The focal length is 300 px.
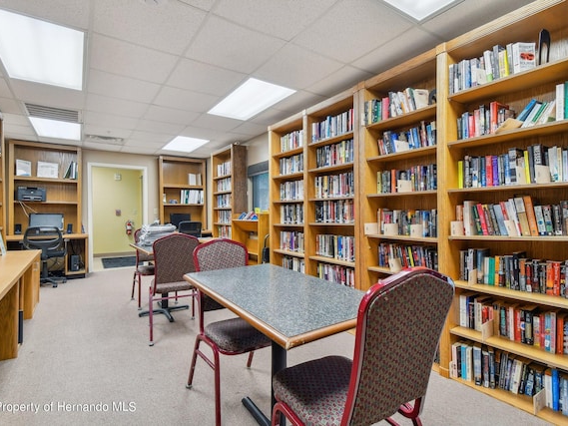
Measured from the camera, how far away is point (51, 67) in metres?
2.58

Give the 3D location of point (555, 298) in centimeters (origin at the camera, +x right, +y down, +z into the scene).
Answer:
(155, 49, 177)

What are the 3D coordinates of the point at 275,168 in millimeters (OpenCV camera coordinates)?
(-128, -602, 4033)

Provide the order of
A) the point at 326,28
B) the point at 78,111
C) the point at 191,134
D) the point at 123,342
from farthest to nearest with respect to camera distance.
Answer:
the point at 191,134, the point at 78,111, the point at 123,342, the point at 326,28

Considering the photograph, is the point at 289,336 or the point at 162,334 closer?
the point at 289,336

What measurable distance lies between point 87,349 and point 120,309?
1061mm

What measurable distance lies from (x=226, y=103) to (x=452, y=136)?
2.46 meters

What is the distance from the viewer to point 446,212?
2.18m

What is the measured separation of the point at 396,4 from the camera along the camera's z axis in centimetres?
193

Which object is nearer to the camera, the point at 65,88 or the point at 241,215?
the point at 65,88

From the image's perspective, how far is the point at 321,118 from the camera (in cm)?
354

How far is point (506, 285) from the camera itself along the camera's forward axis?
6.59ft

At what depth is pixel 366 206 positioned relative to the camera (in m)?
2.79

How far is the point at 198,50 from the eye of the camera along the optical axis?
7.81 feet

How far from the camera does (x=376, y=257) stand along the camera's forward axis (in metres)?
2.88

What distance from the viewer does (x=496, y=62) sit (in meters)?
2.00

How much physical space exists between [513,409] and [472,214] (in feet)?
3.89

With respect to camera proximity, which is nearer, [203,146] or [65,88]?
[65,88]

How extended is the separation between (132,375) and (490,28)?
10.8 feet

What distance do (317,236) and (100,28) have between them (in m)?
2.69

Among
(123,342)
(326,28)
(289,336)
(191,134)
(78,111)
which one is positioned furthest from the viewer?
(191,134)

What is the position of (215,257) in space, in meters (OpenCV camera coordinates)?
(-0.49, 0.32, 2.10)

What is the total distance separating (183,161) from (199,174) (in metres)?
0.45
